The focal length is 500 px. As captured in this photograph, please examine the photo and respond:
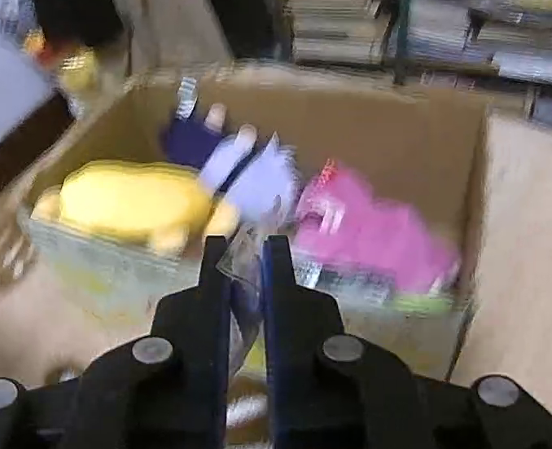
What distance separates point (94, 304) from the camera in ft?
1.003

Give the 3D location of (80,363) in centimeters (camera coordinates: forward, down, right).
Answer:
(32.0, 10.0, -13.1)

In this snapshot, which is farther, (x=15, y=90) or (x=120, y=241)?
(x=15, y=90)

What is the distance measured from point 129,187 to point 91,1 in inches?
33.64

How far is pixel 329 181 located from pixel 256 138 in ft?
0.191

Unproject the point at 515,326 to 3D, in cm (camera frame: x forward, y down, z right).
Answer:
(29.1, 7.0, 15.1)

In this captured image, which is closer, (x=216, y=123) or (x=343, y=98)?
(x=343, y=98)

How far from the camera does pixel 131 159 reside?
358 millimetres

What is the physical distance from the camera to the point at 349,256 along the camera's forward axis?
0.935 ft

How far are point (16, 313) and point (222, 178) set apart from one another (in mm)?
208

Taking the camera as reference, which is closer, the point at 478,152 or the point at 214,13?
the point at 478,152

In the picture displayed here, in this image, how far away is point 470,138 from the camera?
0.925ft

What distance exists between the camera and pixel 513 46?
930 mm

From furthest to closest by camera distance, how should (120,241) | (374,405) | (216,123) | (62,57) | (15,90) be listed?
(15,90)
(62,57)
(216,123)
(120,241)
(374,405)

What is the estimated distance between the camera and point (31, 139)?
1232 millimetres

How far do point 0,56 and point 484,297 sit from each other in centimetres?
120.0

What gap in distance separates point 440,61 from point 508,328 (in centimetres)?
84.6

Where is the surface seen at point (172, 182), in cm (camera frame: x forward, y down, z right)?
(27.3, -2.2, -5.7)

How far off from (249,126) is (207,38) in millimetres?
826

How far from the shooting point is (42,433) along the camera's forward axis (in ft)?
0.219

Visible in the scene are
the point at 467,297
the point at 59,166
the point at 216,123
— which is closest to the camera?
the point at 467,297

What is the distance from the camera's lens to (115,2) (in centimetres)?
97.7

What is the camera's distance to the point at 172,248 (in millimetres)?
260
